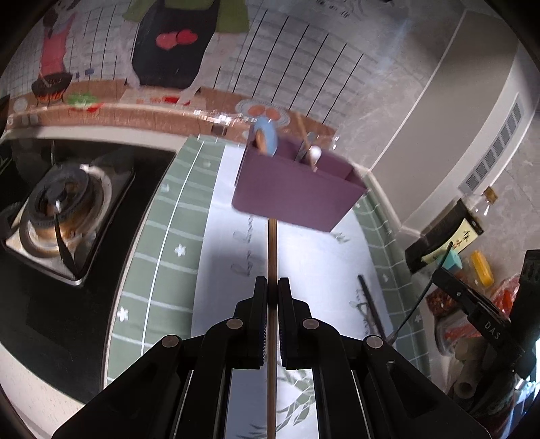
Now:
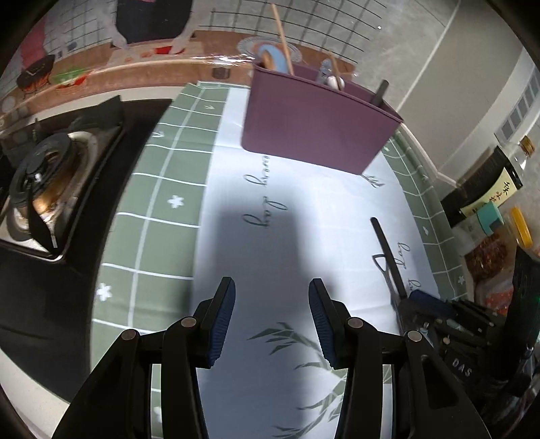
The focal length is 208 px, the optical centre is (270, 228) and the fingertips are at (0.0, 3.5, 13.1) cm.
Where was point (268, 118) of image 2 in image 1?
[255, 189]
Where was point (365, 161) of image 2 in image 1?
[333, 223]
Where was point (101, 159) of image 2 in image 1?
[116, 202]
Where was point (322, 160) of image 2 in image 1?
[297, 221]
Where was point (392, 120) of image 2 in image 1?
[358, 190]
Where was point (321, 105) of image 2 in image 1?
[298, 182]
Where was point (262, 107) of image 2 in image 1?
[251, 180]
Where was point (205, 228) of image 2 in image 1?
[202, 273]
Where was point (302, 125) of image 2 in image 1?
[282, 195]
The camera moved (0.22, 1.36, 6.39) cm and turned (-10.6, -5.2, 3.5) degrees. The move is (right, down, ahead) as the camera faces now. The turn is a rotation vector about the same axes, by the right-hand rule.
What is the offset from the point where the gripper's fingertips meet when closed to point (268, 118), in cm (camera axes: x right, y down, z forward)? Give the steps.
Match in image 1: (255, 189)
Lens distortion: too large to triangulate
Depth by eye ≈ 20.0 cm
Right of the camera ≈ -0.3 cm
Down from the camera ≈ -11.7 cm
From the fingertips = (right, down, depth) − fingertips = (-0.3, -11.7, 20.0) − (0.0, 3.5, 13.1) = (-0.3, -15.2, 6.9) cm
Between the fingers? no
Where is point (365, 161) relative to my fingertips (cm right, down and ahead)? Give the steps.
Match in image 1: (333, 223)
Lens distortion: too large to triangulate
Depth by eye ≈ 25.3 cm
Right of the camera ≈ 13.0 cm
Down from the camera ≈ -9.1 cm
From the fingertips = (right, down, depth) − fingertips = (13.0, -9.1, 25.3) − (0.0, 3.5, 13.1) = (13.0, -12.6, 12.2) cm
Between the fingers? no
